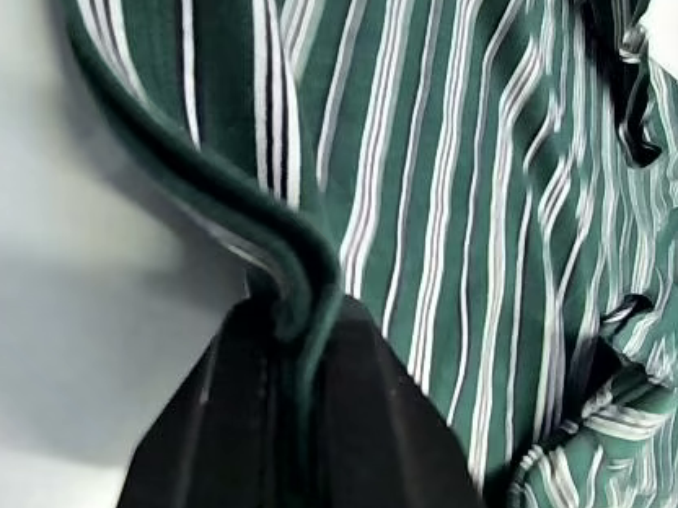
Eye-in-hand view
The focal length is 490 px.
<question>camera to pixel (x=2, y=430) longer than camera to pixel (x=654, y=471)? Answer yes or no.</question>
<answer>no</answer>
<question>Is distance camera to pixel (x=615, y=303) smaller than 60 centimetres? Answer yes or no.</question>
<answer>yes</answer>
<question>Depth of pixel (x=625, y=39) from the viewer? Report lengths in centimeters. No need to be exact. Say it as you would aloud.</question>
<answer>twenty-nine centimetres</answer>
<question>How far is pixel (x=2, y=430) to pixel (x=608, y=67)? Report lengths in centimeters. No need to be exact. Say it as you would aloud.</question>
<answer>thirty-four centimetres</answer>
<question>Depth to pixel (x=188, y=380), please. Report lengths in centimeters. No need to be exact. Say it as you would aloud.</question>
<answer>seven centimetres</answer>
<question>delta depth pixel (x=608, y=67) vs pixel (x=307, y=306)? Report lengths in centimeters. No need to be exact. Say it as you would aloud.</question>
<answer>twenty-two centimetres</answer>
